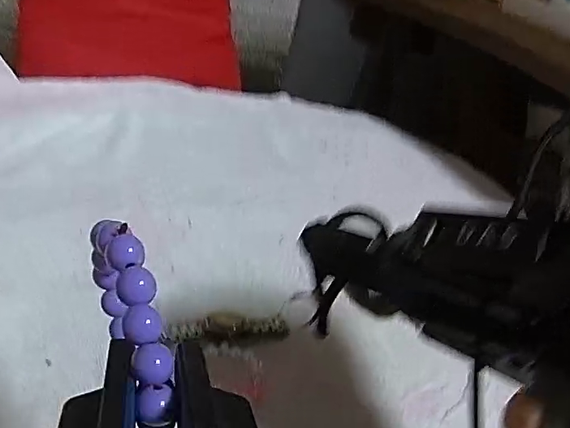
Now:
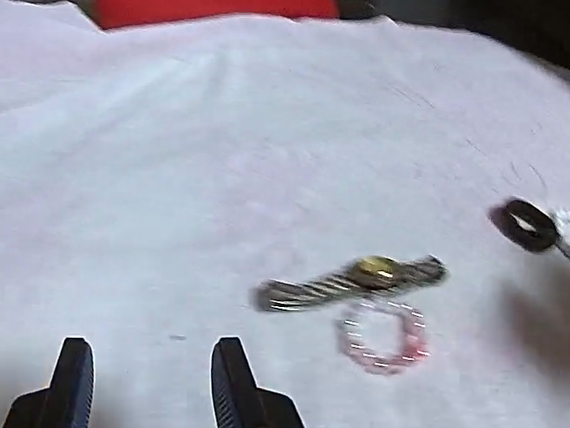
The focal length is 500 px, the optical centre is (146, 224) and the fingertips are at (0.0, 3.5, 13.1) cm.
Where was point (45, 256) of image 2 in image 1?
out of view
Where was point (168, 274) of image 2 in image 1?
[48, 308]
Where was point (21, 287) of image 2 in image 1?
out of view
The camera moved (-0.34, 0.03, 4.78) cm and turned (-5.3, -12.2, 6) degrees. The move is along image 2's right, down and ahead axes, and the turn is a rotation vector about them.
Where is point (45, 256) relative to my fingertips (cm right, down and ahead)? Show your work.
In image 1: out of view, so can't triangulate
Depth: about 30.4 cm
Right of the camera = (x - centre x) * depth / focal length = (45 - 146) * 30.4 / 500 = -6.1 cm
Down from the camera = (y - centre y) * depth / focal length = (256 - 224) * 30.4 / 500 = 1.9 cm
Offset = (right, down, depth) - fingertips = (-6.1, 1.9, 30.4) - (0.0, 3.5, 13.1) = (-6.1, -1.6, 17.3) cm
Between the fingers? no
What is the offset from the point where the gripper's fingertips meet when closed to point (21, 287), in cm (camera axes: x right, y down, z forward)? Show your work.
In image 1: out of view, so can't triangulate
Depth: about 28.4 cm
Right of the camera: about -7.3 cm
Down from the camera: about 3.6 cm
Offset = (right, down, depth) - fingertips = (-7.3, 3.6, 28.4) - (0.0, 3.5, 13.1) = (-7.3, 0.1, 15.3) cm
Between the fingers? no
